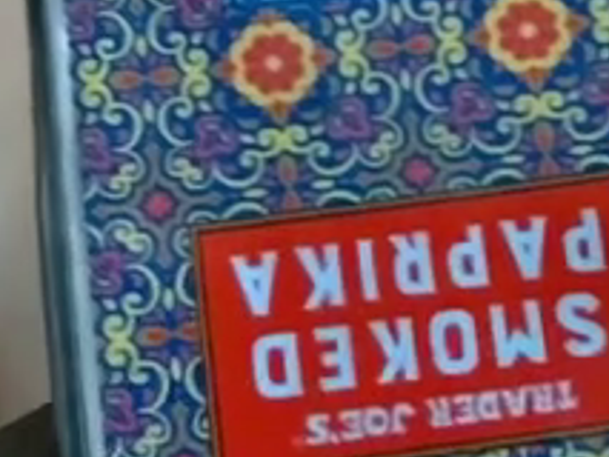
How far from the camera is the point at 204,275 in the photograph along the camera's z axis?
0.245 feet

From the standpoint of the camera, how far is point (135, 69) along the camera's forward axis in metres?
0.08

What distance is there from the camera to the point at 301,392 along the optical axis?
2.85 inches

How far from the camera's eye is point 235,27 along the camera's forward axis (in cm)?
7.7

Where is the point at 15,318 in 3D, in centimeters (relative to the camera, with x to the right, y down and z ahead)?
(-3.9, 1.2, 12.8)

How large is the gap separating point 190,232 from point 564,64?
3.4 cm

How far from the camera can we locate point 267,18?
0.08 metres

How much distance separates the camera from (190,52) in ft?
0.25

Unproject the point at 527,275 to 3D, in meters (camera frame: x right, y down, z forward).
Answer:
(0.018, 0.004, 0.073)

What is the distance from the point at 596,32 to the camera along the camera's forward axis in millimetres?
77

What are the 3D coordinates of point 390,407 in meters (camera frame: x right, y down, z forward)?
(0.007, 0.014, 0.072)

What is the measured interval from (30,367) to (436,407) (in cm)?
7.2

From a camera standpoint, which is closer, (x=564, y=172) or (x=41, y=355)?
(x=564, y=172)

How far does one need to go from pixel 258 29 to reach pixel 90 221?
2.1cm

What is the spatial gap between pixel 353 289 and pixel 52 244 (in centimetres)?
2.5

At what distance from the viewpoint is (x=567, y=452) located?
71 mm

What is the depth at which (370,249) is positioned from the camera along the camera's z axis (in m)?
0.07
